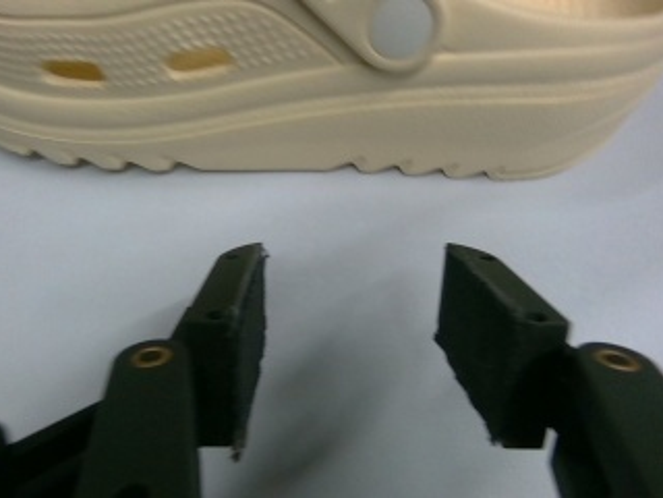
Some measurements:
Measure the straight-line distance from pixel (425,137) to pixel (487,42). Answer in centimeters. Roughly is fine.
3 cm
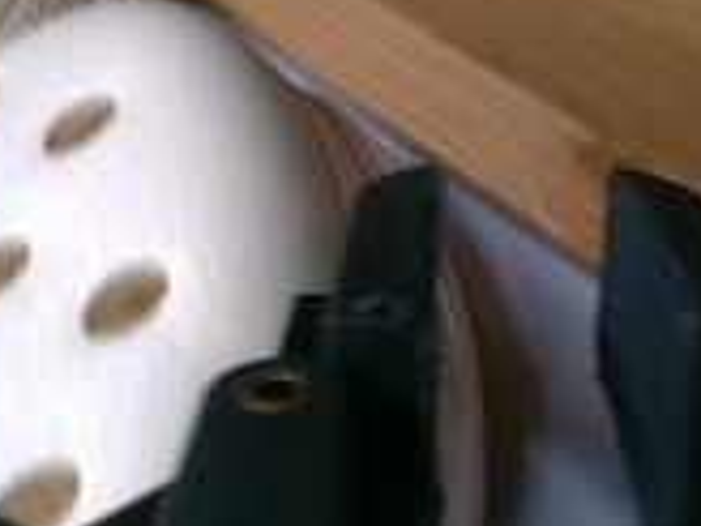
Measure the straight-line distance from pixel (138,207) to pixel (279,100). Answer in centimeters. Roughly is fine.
2 cm
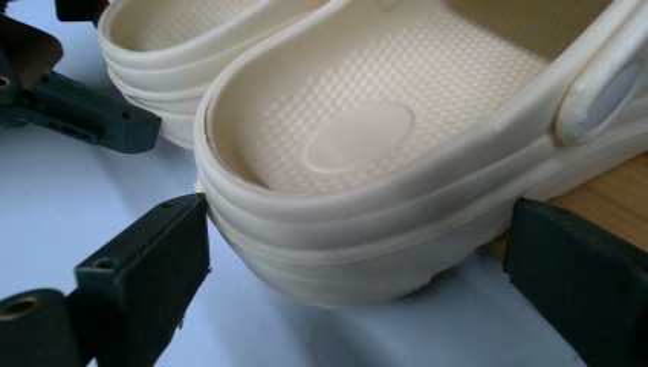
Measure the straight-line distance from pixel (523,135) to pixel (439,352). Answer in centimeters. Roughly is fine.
8 cm
